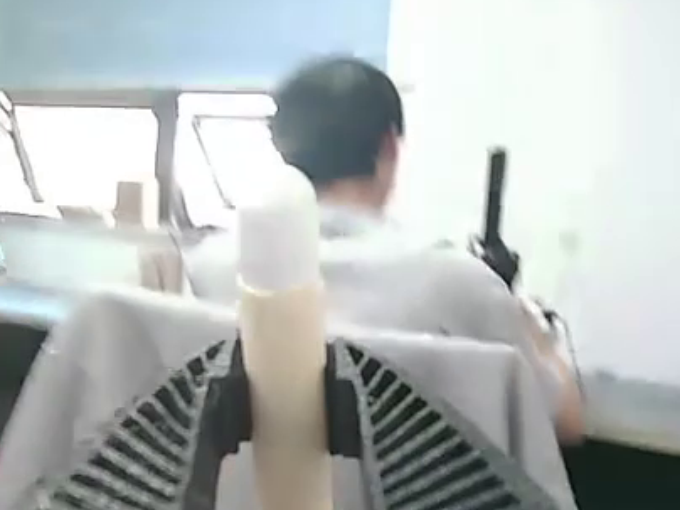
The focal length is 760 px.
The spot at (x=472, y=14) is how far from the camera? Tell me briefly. Somewhere near 192 centimetres.
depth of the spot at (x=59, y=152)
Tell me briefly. Depth: 252 centimetres.
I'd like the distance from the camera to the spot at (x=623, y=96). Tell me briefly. 175 centimetres or so.
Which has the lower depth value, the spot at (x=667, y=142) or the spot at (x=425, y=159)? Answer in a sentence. The spot at (x=667, y=142) is nearer the lens.
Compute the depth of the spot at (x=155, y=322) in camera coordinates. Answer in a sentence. That's 66 centimetres.
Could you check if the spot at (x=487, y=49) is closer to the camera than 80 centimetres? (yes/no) No.
